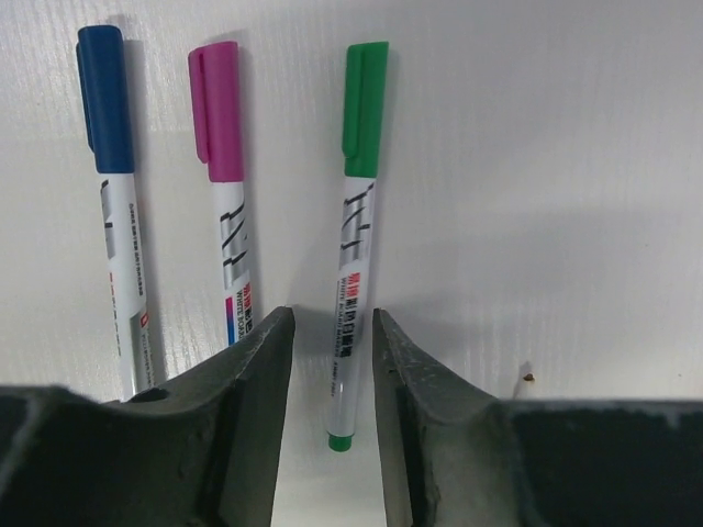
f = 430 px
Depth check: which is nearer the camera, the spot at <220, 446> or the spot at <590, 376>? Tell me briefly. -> I'd say the spot at <220, 446>.
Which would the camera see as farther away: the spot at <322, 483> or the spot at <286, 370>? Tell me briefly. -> That would be the spot at <322, 483>.
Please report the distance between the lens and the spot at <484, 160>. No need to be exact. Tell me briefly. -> Around 14 cm.
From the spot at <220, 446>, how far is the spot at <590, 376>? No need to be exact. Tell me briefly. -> They're about 15 cm apart.
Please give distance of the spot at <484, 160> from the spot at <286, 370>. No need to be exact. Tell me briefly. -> Looks like 10 cm.
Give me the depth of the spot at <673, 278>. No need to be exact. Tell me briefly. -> Estimated at 16 cm.
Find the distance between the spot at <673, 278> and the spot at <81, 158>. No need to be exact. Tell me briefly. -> Close to 21 cm.
